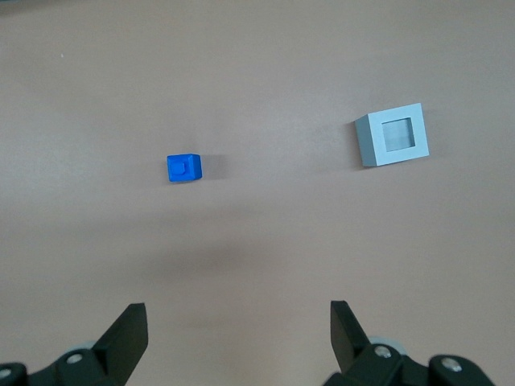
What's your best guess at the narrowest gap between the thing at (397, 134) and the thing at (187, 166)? 29.6 cm.
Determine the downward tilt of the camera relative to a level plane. 86 degrees.
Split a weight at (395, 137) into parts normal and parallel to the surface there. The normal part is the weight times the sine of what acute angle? 88 degrees.
